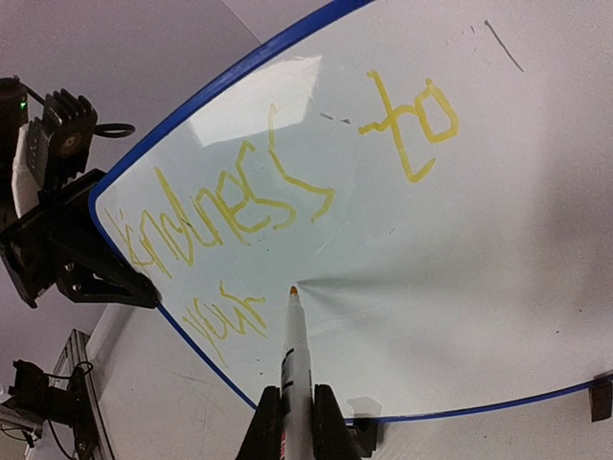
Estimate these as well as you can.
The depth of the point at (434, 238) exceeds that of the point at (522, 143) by 2.7 cm.
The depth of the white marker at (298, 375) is 10.0 cm.
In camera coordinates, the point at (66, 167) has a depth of 15.7 cm.
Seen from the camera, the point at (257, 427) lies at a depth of 6.9 cm.
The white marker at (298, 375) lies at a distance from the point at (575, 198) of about 12.0 cm.
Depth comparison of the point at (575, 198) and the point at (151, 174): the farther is the point at (151, 174).
